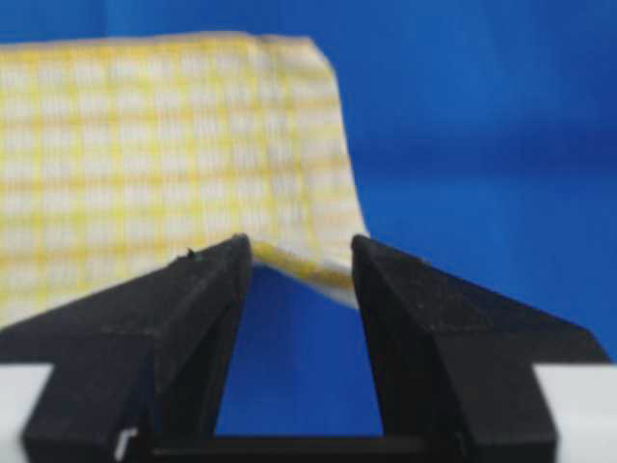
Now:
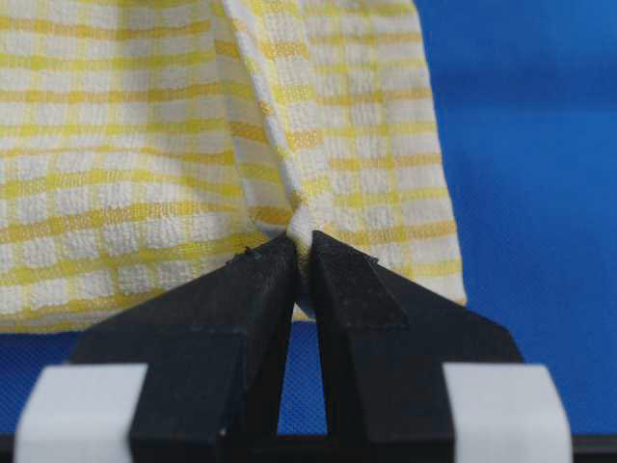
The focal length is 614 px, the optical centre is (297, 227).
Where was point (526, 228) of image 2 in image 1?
hidden
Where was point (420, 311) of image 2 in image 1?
on the gripper
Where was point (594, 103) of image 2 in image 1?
[483, 173]
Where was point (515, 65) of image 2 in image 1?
[407, 135]
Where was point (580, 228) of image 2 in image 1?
hidden
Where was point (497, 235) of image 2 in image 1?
hidden
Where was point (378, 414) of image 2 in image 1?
on the gripper
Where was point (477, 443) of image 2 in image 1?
on the gripper
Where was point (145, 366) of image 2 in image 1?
on the gripper
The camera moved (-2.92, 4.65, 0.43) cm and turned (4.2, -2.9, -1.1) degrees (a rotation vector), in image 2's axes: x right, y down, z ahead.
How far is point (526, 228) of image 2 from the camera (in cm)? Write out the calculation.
In image 1: hidden, so can't triangulate
Depth by eye ≈ 22.0 cm
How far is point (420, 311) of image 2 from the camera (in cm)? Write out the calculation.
In image 1: it moves with the camera, so can't triangulate
Depth by eye ≈ 9.8 cm
